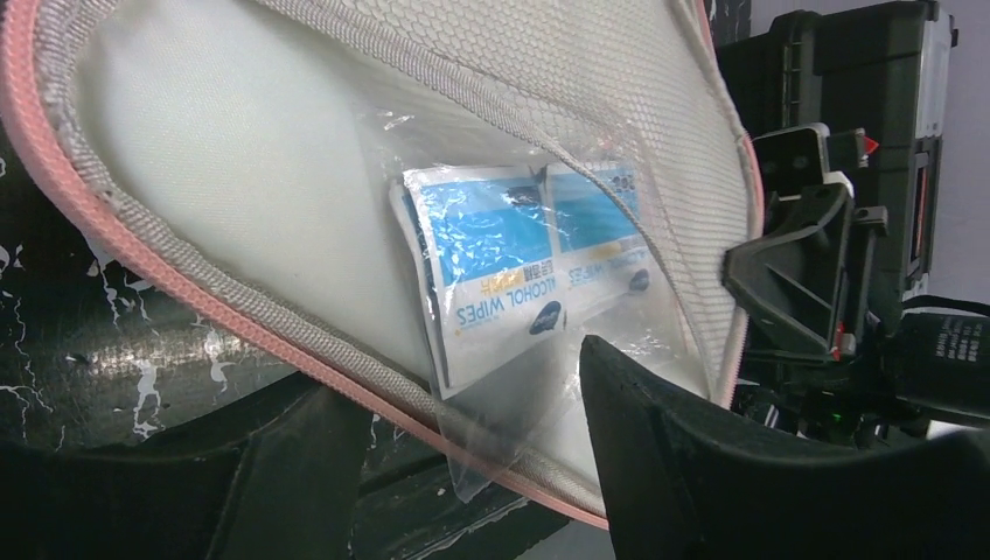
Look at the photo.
distance from fingertips to the bag near column 221, row 123?
(A) 8.6 cm (B) 13.0 cm (C) 29.6 cm (D) 19.7 cm
(A) 8.6 cm

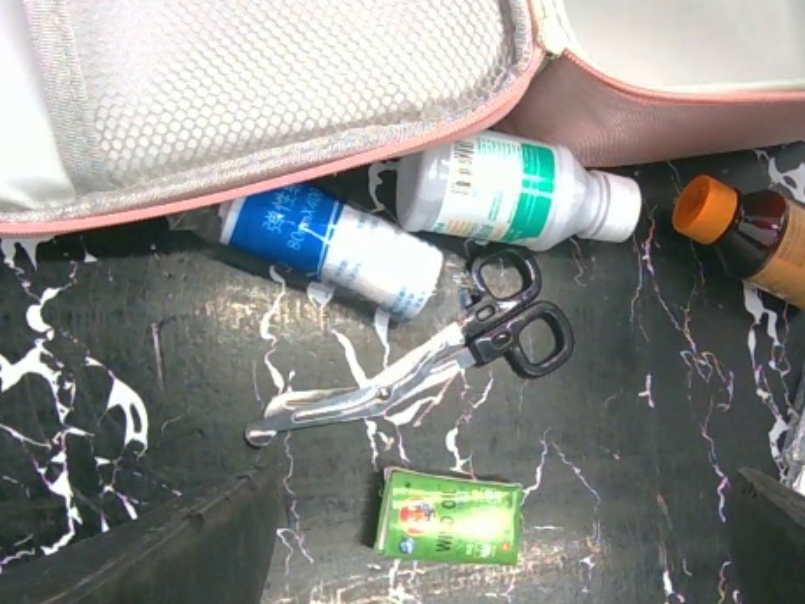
distance from fingertips to the white bottle near column 500, row 188?
(A) 17.6 cm (B) 10.7 cm
(A) 17.6 cm

